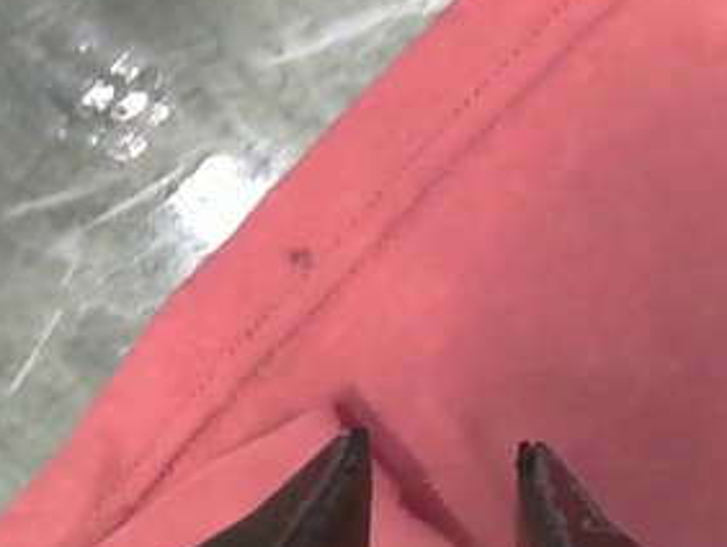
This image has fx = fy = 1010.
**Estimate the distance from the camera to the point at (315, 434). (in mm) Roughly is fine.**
184

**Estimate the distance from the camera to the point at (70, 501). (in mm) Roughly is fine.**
201

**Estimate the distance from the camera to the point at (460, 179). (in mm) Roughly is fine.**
175

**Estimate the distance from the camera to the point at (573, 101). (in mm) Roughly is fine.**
170

